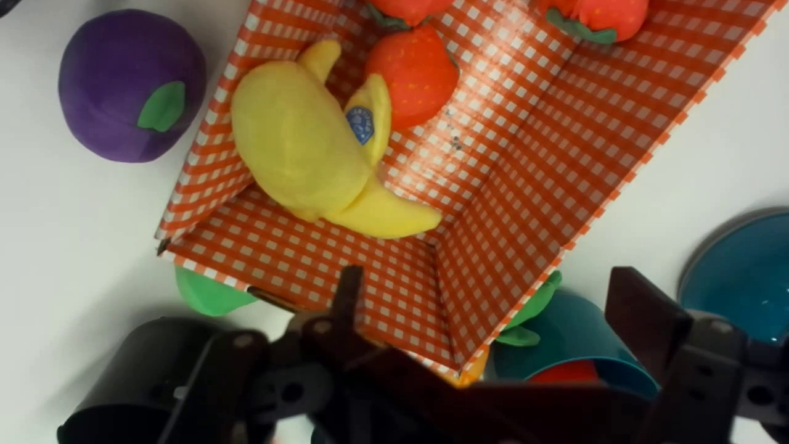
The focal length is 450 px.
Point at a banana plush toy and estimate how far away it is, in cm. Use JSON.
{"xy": [310, 147], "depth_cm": 18.6}
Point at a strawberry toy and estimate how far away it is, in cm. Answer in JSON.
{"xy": [598, 20], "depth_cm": 22.2}
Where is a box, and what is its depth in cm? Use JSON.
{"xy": [565, 108], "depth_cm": 26.1}
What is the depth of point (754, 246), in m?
0.325
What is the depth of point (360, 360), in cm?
9.5
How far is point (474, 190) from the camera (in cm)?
31.2
